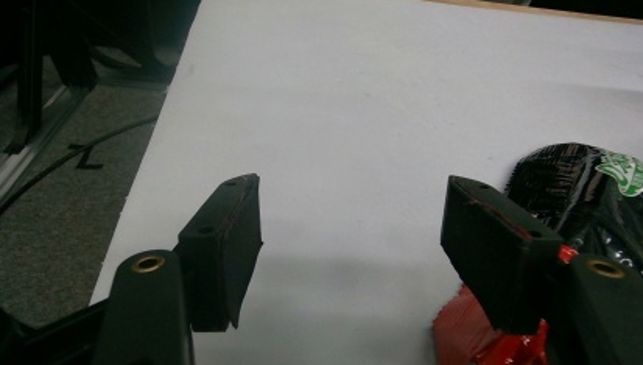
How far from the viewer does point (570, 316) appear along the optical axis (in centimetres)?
6.1

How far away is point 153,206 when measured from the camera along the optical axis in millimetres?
140

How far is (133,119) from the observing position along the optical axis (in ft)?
3.681

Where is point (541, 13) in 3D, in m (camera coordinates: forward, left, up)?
(0.371, -0.243, 0.187)

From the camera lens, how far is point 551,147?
18.2 cm

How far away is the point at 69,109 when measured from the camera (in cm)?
108.7

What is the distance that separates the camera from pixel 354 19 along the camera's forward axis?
11.34 inches

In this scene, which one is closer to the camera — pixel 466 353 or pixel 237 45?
pixel 466 353

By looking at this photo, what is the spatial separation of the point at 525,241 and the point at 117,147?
46.48 inches

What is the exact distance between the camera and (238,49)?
232 mm

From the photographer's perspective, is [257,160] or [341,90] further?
[341,90]

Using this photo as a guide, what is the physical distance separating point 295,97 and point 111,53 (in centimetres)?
133.7

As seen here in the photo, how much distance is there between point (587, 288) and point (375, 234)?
0.089 meters

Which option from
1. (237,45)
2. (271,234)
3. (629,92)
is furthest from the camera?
(629,92)

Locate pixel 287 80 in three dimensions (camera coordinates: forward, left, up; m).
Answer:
(0.214, 0.022, 0.065)

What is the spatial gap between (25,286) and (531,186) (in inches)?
38.35

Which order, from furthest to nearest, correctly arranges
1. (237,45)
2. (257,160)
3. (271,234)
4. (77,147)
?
(77,147)
(237,45)
(257,160)
(271,234)

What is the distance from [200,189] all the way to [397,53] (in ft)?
0.607

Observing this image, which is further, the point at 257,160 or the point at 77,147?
the point at 77,147

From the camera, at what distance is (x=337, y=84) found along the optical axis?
21.7 cm

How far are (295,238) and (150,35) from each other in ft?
4.546

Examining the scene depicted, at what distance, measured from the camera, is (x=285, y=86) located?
0.208 metres

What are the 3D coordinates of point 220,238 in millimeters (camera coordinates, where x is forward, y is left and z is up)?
(65, 19, -11)
